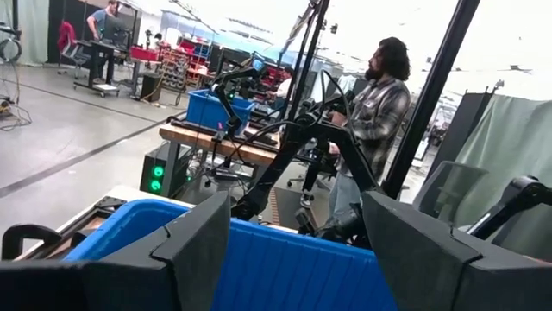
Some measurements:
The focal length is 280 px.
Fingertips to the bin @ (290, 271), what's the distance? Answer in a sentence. The bin @ (290, 271) sits 45 cm from the gripper's fingertips.
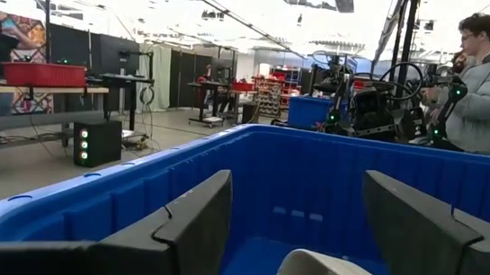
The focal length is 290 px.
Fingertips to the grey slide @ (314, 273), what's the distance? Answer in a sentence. The grey slide @ (314, 273) sits 19 cm from the gripper's fingertips.
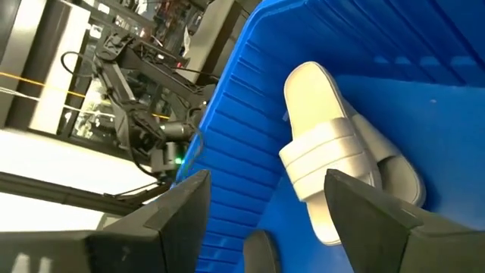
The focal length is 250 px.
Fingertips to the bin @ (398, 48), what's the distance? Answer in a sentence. The bin @ (398, 48) sits 27 cm from the gripper's fingertips.
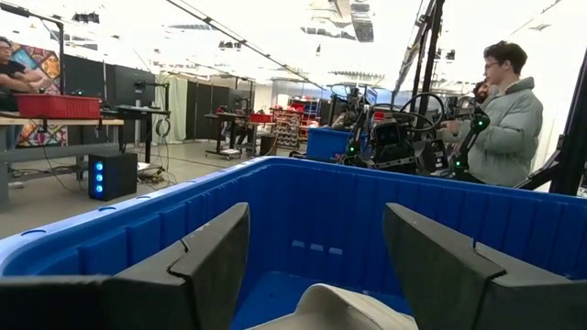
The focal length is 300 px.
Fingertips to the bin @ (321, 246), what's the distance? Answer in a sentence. The bin @ (321, 246) sits 41 cm from the gripper's fingertips.
